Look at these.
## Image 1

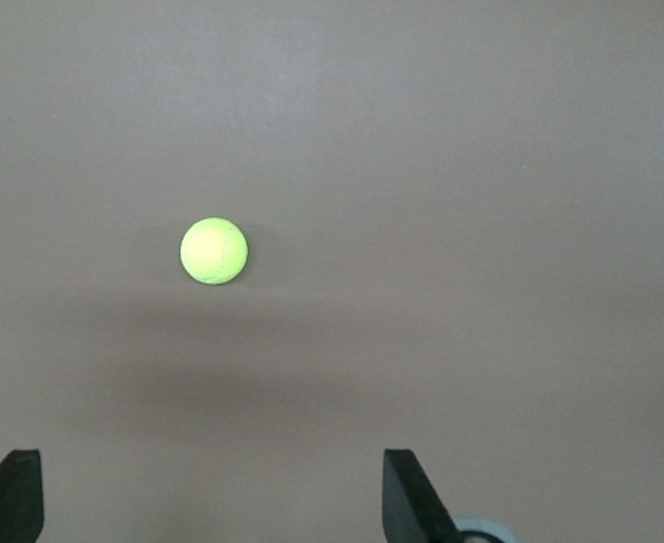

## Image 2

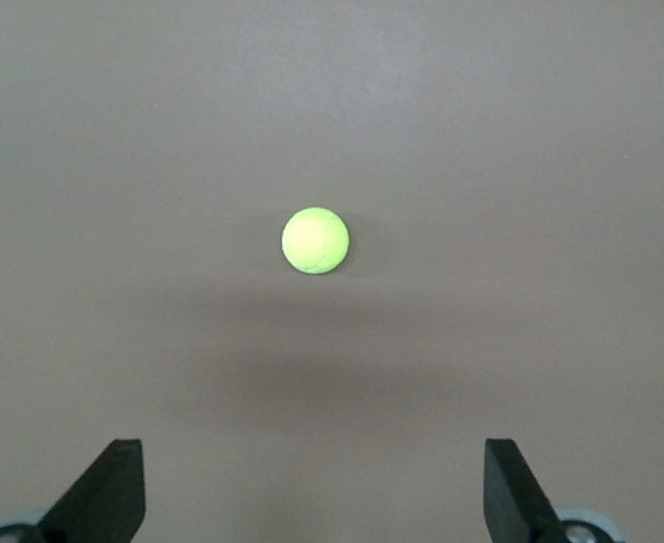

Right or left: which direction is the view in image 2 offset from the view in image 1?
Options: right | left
left
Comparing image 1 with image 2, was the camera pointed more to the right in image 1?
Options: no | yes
yes
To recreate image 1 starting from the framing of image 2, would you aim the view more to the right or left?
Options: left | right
right
